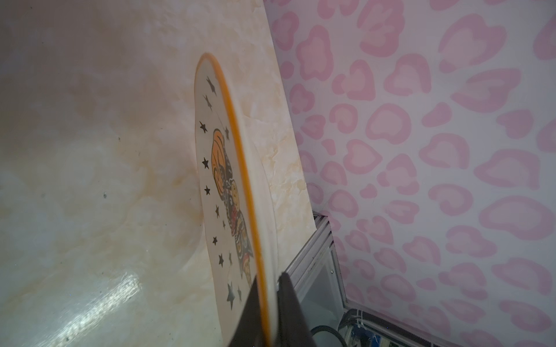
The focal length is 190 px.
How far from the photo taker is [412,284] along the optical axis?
440 millimetres

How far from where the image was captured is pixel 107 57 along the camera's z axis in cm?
18.6

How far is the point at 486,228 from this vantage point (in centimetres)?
32.0

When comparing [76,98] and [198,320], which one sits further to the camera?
[198,320]

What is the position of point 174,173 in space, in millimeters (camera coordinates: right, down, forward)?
(-116, 0, 233)

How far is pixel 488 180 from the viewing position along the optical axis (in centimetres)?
29.6

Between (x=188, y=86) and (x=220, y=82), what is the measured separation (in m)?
0.199

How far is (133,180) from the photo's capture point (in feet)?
0.667

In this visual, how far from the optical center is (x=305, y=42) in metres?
0.388

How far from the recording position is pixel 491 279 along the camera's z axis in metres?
0.341

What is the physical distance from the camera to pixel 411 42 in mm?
292

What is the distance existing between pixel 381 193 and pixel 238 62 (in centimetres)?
36.1

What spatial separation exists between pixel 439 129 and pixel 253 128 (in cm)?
29.9

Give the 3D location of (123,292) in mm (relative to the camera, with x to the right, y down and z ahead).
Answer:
(-151, 114, 198)

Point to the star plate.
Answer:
[216, 167]

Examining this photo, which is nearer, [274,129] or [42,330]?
[42,330]

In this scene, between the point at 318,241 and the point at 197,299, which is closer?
the point at 197,299

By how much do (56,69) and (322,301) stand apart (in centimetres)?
58.6
